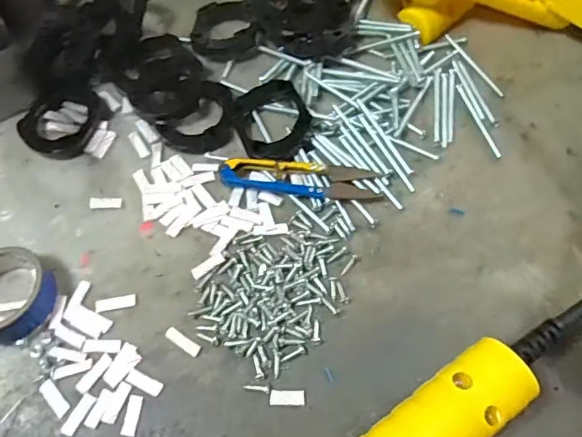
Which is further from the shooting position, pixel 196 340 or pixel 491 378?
pixel 196 340

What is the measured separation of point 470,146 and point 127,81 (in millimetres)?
241

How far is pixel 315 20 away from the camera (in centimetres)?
36.6

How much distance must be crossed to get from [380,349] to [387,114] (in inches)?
6.09

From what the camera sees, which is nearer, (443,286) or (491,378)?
(491,378)

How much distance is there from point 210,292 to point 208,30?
215 millimetres

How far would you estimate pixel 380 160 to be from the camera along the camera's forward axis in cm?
31.6

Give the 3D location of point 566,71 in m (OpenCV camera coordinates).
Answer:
(0.195, -0.104, 0.352)

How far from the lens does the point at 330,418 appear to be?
0.25 metres

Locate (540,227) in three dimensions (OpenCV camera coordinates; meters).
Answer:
(0.151, 0.006, 0.300)

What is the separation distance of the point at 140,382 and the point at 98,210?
11.4 centimetres

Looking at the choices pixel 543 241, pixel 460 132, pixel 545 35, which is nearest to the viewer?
pixel 543 241

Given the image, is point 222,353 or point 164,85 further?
point 164,85

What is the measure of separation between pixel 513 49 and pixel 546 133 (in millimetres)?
76

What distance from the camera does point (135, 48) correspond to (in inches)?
13.91

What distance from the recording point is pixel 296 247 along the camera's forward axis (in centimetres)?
29.0

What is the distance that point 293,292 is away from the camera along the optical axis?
277 millimetres

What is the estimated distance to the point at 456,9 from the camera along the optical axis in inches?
14.24

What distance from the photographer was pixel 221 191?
1.020 feet

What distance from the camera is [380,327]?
271 millimetres

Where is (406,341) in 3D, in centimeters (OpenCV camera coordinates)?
(6.3, 6.7, 26.7)

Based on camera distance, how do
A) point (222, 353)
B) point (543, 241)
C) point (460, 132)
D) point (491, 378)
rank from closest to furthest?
1. point (491, 378)
2. point (222, 353)
3. point (543, 241)
4. point (460, 132)

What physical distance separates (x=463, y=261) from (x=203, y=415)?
17.1cm
